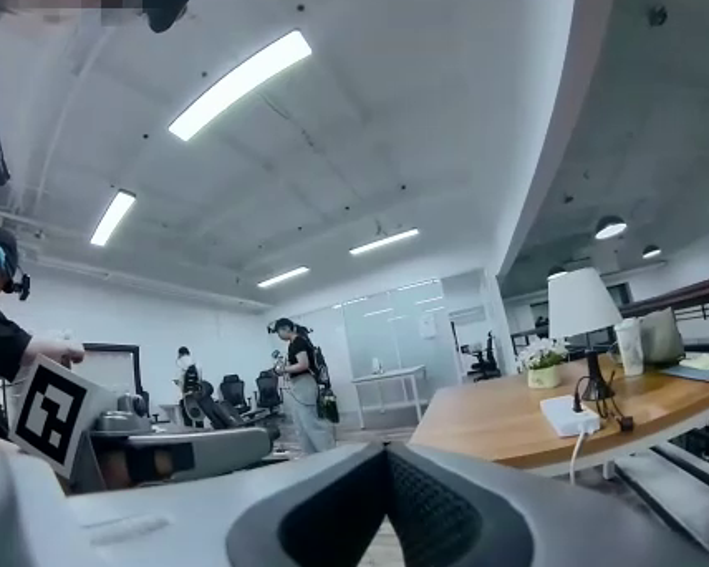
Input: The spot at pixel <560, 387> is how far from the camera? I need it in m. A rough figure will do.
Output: 0.67 m
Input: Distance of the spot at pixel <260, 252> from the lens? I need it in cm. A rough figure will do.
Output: 551 cm
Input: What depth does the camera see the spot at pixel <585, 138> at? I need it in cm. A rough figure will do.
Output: 230 cm
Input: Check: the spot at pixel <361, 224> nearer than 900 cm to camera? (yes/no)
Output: yes
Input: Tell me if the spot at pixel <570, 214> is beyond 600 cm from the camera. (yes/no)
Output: no
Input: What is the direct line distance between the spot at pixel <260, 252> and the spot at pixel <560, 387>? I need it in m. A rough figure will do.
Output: 5.69 m
